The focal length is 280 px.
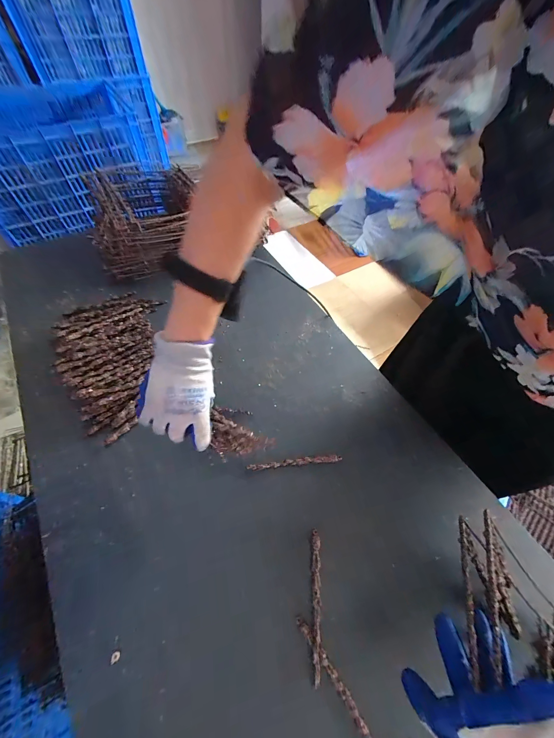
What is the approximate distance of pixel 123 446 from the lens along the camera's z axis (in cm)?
45.4

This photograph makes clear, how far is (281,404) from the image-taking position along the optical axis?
0.510 metres

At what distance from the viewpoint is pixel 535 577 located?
38.0 cm

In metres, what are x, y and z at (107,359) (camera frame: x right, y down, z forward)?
(-0.293, -0.017, 0.486)

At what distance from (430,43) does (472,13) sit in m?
0.020

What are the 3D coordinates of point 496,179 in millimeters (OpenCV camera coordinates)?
(147, -127, 188)

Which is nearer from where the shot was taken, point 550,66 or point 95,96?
point 550,66

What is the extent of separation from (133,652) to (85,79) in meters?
1.798

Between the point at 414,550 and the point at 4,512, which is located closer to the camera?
the point at 414,550

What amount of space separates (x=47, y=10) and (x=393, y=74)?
5.008ft

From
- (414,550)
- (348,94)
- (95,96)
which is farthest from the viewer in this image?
(95,96)

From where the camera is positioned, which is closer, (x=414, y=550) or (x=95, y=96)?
(x=414, y=550)

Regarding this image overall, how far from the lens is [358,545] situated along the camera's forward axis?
1.427ft

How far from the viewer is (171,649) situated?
0.337 meters

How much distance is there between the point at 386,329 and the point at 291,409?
124.8cm

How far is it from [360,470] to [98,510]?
0.420m

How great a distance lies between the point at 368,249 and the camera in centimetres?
31.7

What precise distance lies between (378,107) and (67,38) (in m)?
1.538

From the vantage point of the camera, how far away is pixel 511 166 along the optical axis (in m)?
0.177

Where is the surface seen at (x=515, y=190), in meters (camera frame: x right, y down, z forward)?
(0.156, -0.116, 0.183)

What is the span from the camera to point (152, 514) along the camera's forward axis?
414 mm

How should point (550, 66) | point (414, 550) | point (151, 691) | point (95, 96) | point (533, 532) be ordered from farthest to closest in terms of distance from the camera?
point (95, 96)
point (533, 532)
point (414, 550)
point (151, 691)
point (550, 66)

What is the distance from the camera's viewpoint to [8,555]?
2.333 feet
